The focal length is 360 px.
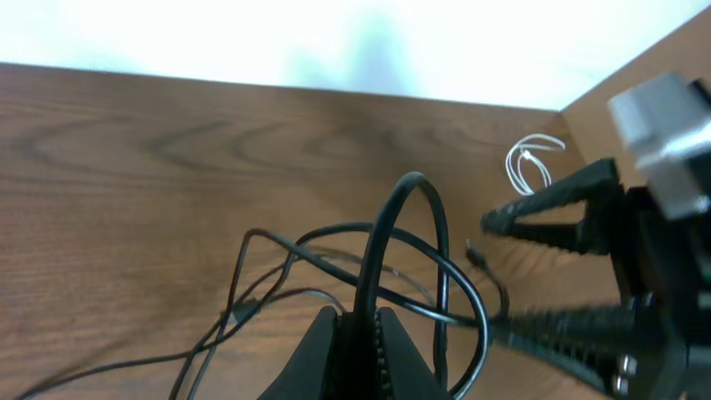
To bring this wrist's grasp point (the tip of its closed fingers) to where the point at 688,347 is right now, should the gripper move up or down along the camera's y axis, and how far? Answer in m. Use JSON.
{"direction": "down", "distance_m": 0.020}

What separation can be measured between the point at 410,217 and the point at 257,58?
0.31 metres

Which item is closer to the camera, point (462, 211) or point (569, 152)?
point (462, 211)

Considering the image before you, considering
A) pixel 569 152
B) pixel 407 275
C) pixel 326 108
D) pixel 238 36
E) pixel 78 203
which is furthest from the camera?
pixel 569 152

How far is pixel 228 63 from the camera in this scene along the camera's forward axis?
46.6 cm

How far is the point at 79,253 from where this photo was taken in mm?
340

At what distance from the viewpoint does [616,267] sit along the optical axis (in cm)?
21.3

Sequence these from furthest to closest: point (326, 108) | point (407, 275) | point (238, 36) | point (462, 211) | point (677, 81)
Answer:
point (462, 211) → point (326, 108) → point (407, 275) → point (238, 36) → point (677, 81)

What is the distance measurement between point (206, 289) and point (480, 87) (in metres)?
0.59

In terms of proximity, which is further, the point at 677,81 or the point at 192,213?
the point at 192,213

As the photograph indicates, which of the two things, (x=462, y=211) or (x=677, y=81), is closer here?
(x=677, y=81)

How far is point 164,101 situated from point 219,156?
0.09 metres

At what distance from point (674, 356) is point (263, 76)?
0.51 metres

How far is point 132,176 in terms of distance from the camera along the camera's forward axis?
1.278 ft

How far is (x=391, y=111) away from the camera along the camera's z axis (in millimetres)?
618

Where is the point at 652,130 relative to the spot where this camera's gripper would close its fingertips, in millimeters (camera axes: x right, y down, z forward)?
(110, -60, 37)

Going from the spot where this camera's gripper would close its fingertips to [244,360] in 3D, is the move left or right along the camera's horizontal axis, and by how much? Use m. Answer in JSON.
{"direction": "left", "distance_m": 0.114}

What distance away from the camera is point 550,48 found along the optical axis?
627 mm

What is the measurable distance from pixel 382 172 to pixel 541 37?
35.3cm

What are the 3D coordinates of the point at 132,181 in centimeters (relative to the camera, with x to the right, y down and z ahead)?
(-24.4, -2.0, 38.7)

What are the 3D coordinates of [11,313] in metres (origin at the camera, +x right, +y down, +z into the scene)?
(-0.293, 0.096, 0.303)

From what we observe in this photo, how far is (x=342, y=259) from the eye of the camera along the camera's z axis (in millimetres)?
464

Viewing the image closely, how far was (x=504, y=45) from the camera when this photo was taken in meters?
0.59

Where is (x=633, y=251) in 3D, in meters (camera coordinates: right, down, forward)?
(0.155, 0.029, 0.201)

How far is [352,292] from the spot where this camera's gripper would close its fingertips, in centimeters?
36.3

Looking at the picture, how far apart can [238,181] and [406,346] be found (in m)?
0.41

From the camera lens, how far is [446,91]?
67.2cm
